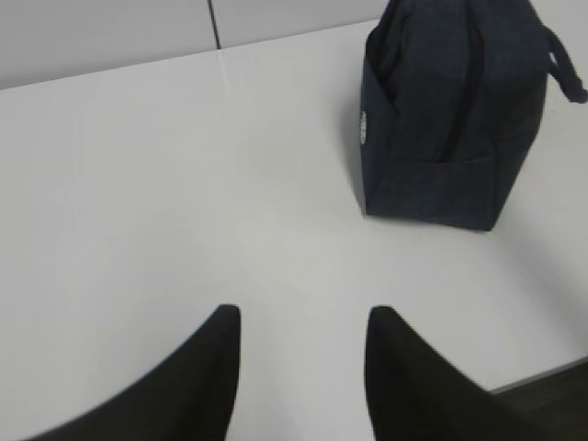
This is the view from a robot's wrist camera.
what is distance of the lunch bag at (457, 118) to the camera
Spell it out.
Thirty-seven centimetres.
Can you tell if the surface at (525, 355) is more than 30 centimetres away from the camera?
Yep.
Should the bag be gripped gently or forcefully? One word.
Gently
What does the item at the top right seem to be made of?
It seems to be made of dark fabric.
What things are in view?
A dark bag on a white tabletop, with two black gripper fingers at the bottom edge.
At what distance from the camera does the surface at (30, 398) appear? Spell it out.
Thirty-seven centimetres.
